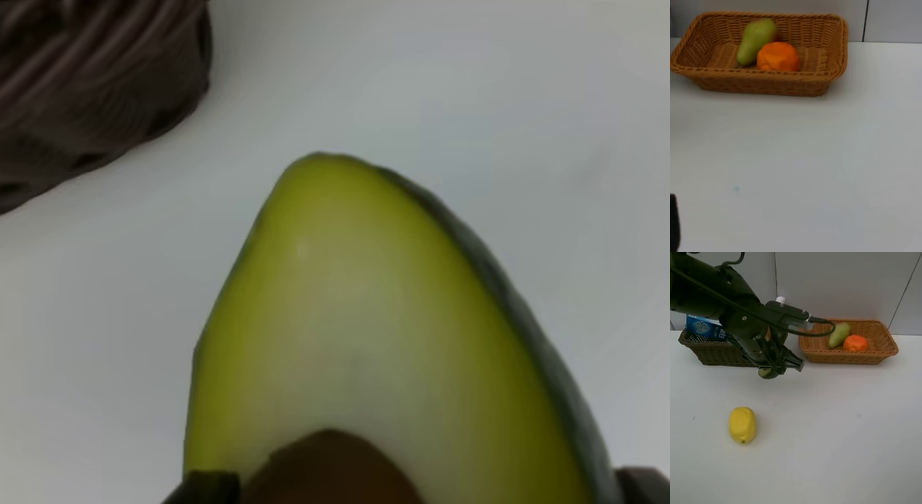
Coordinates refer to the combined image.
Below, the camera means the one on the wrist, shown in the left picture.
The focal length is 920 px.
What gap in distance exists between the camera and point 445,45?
8.96 inches

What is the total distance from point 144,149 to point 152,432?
7.0 cm

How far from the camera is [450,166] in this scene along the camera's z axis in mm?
226

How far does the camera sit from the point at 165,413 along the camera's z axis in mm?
229

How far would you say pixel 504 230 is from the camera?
0.223m

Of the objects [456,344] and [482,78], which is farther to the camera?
[482,78]

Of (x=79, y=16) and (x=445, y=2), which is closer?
(x=79, y=16)

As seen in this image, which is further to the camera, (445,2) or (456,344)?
(445,2)

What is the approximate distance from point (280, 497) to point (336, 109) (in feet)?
0.489

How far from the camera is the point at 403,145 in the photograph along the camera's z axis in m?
0.227

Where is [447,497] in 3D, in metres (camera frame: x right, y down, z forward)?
(0.011, 0.024, 0.090)

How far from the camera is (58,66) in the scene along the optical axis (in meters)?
0.140

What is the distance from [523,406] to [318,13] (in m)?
0.161

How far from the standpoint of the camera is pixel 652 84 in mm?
221

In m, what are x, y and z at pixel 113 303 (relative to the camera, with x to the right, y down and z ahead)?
(-0.055, 0.013, 0.233)

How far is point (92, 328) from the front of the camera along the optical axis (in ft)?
0.767

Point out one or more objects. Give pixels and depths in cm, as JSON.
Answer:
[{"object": "dark basket", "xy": [43, 57], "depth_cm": 13.9}, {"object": "avocado", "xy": [394, 361], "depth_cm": 9.4}]
